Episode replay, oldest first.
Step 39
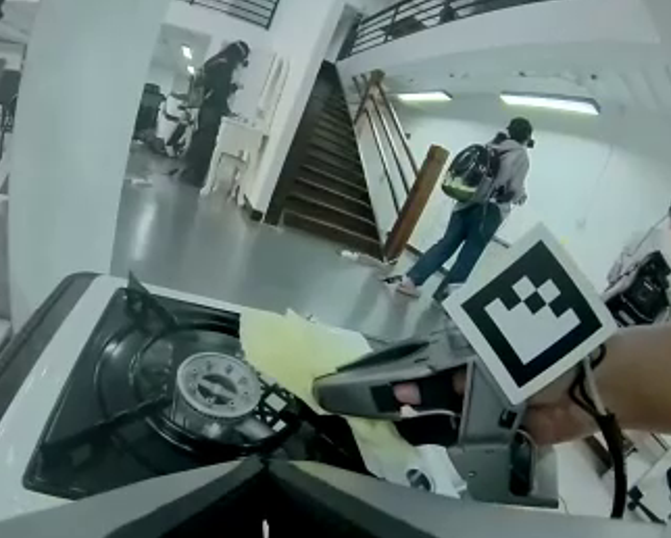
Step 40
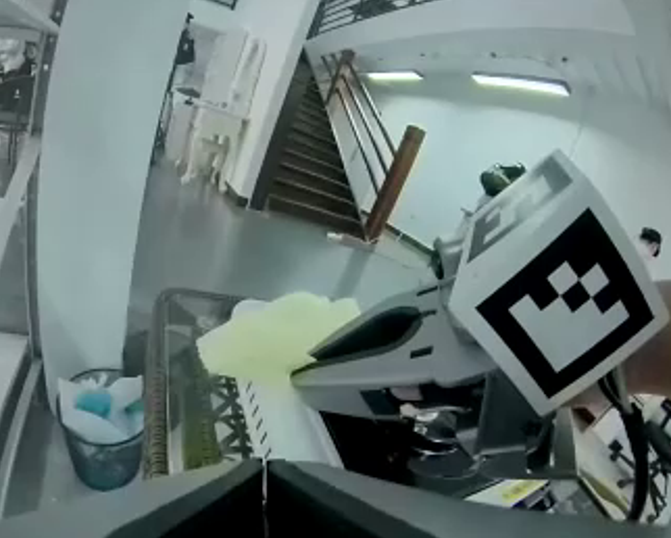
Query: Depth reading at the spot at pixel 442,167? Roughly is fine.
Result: 4.3m.
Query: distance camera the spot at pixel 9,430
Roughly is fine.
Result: 0.4m.
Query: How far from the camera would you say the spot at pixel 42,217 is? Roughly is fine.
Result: 0.5m.
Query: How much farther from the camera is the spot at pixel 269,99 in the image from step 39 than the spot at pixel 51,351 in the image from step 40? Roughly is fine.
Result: 2.6m.
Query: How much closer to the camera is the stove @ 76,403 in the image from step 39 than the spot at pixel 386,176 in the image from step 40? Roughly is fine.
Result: 3.4m.
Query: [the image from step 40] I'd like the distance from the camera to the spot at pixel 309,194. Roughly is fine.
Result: 3.4m.
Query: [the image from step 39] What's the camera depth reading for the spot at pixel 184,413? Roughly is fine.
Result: 0.2m.
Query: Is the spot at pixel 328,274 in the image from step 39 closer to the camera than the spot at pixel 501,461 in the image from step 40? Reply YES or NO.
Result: NO.
